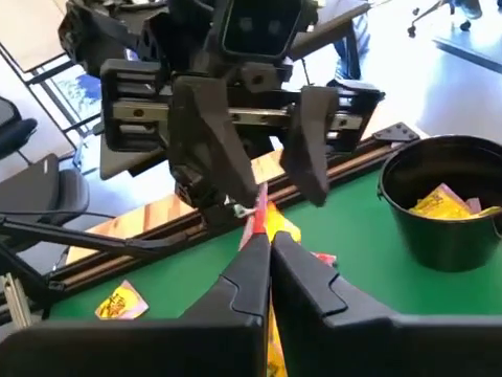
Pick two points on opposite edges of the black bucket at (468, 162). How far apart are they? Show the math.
Actual size ≈ 16.1 cm
Edge pixels: (414, 254), (476, 138)
Size in the image = sqrt((476 - 414)^2 + (254 - 138)^2) = 132 px
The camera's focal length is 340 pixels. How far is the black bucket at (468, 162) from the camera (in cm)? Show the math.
Distance = focal length * actual size / size in the image = 340 * 16.1 / 132 = 41.5 cm
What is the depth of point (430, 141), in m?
0.44
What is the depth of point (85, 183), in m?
1.64
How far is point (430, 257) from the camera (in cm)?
41.3
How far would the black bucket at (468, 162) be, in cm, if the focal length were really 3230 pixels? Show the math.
Distance = focal length * actual size / size in the image = 3230 * 16.1 / 132 = 394.0 cm
